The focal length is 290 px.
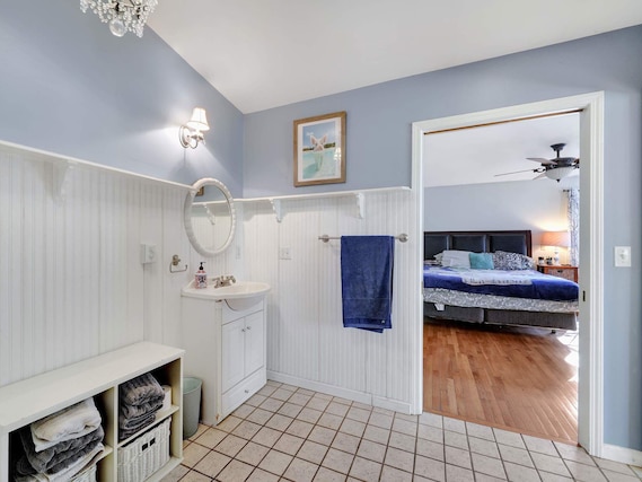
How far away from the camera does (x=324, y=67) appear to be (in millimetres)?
2123

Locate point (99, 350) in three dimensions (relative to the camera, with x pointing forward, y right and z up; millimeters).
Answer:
(1540, -1229, -606)

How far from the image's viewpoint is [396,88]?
86.1 inches

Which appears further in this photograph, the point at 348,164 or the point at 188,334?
the point at 348,164

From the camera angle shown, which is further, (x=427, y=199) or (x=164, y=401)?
(x=427, y=199)

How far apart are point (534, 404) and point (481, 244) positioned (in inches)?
159

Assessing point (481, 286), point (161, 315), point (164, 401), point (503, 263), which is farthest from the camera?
point (503, 263)

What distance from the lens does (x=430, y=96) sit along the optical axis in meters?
2.09

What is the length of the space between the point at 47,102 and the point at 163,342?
1483 mm

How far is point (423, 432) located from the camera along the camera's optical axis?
75.7 inches

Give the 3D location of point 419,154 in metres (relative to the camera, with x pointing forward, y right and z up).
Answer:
(2.12, 0.69, 0.62)

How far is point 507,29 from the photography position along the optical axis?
68.2 inches

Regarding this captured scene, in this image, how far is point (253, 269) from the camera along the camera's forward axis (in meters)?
2.63

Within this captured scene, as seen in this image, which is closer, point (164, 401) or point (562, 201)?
point (164, 401)

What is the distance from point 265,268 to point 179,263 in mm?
764

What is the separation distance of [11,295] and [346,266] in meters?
1.85

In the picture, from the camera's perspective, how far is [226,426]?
1.90 metres

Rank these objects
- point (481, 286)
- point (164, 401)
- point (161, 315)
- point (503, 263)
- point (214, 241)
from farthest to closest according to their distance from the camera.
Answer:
1. point (503, 263)
2. point (481, 286)
3. point (214, 241)
4. point (161, 315)
5. point (164, 401)

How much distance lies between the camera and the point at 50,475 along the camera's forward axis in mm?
1055

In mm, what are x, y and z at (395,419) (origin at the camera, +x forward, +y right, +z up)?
(2058, 511, -1244)

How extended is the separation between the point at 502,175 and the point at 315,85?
180 inches

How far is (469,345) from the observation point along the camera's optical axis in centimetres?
358

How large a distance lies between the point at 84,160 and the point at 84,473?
1.43 m
